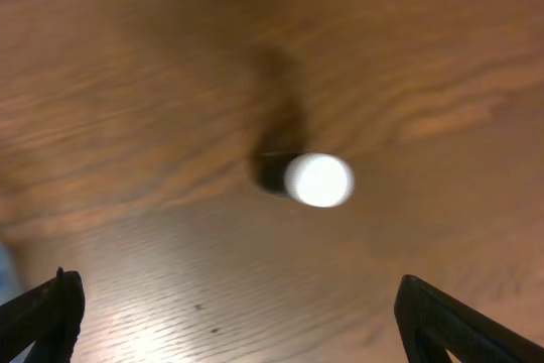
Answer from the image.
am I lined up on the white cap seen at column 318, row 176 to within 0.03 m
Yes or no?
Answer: no
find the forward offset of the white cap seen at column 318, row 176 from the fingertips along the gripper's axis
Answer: around 0.094 m
